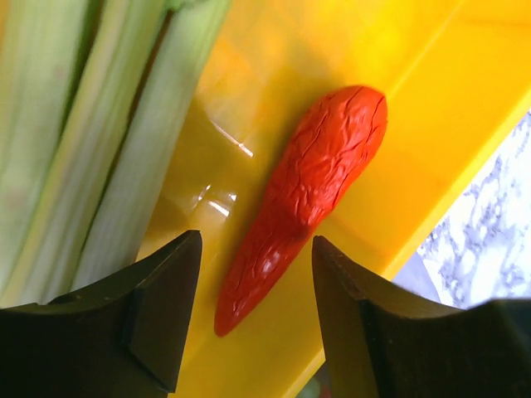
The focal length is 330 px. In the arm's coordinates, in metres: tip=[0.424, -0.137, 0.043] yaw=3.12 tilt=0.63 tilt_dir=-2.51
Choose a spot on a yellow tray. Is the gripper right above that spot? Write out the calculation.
Yellow tray: at (465, 75)
Where the gripper would land: (243, 232)
Gap right in the picture ~ 0.110 m
Gap up in the picture ~ 0.066 m
Picture right, in the arm's axes = (cos(yaw), sin(yaw)) = (cos(3.12), sin(3.12)) = (-1.000, 0.022)
Picture up, in the arm's axes = (-sin(yaw), cos(yaw)) = (-0.022, -1.000)
Move = gap right * picture right + gap up * picture up = 0.110 * (-1.000, 0.022) + 0.066 * (-0.022, -1.000) = (-0.111, -0.064) m
New position = tip + move = (0.424, -0.137) + (-0.111, -0.064) = (0.313, -0.201) m
Distance to move = sqrt((-0.111)**2 + (-0.064)**2) = 0.128 m
Lined up (within 0.02 m)? 0.128 >= 0.02, so no
